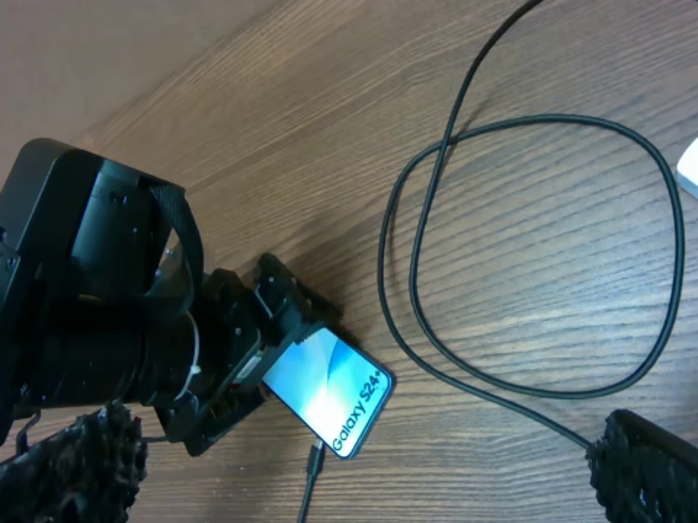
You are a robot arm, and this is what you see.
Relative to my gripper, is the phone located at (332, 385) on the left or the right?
left
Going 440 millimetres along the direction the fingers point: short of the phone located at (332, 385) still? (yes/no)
no
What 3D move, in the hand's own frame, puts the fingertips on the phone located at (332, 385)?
left 34 millimetres; down 167 millimetres; forward 216 millimetres
